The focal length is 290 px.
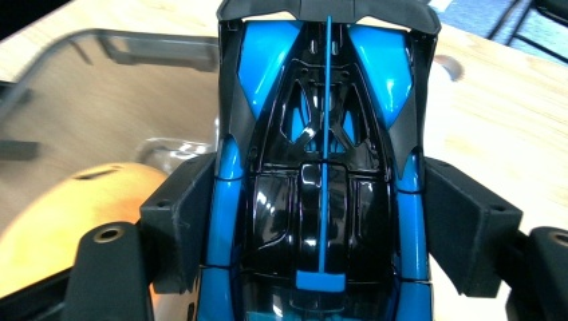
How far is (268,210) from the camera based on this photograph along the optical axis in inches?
3.36

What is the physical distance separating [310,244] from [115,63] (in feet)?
0.82

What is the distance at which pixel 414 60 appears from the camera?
9.0 centimetres

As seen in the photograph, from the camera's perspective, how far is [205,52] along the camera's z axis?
0.23 m

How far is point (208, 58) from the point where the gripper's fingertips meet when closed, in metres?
0.17

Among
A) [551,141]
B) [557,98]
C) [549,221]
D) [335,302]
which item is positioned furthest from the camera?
[557,98]

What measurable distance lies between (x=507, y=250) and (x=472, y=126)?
311 millimetres

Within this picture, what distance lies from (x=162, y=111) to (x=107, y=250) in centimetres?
32.3

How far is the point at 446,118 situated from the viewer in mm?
332

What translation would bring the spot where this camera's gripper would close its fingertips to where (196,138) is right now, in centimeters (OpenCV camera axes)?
(-10.8, -3.1, 21.9)

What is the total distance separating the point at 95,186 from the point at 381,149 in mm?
188

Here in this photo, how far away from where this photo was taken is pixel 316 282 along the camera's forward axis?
0.256 ft

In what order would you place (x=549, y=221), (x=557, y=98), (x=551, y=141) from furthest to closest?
(x=557, y=98), (x=551, y=141), (x=549, y=221)

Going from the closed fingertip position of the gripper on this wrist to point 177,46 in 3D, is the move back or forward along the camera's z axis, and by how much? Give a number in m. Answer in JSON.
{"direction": "forward", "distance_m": 0.118}

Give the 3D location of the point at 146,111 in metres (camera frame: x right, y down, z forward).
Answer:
(-0.166, -0.059, 0.352)

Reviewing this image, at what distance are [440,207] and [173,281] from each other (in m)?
0.07

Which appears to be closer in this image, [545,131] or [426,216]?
[426,216]

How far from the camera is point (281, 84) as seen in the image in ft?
0.30

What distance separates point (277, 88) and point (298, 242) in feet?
0.15

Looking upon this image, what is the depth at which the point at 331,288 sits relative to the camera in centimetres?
7.8

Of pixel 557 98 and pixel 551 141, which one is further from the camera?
pixel 557 98

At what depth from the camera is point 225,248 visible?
0.08 m

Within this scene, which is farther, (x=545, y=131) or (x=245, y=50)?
(x=545, y=131)

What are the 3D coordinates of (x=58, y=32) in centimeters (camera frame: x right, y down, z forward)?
(-33.7, -19.1, 43.3)

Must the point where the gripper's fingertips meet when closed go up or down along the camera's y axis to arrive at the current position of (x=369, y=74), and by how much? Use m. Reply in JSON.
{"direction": "up", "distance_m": 0.033}

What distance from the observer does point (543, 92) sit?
345 mm

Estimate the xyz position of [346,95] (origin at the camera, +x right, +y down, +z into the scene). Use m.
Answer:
(0.020, -0.020, 0.092)
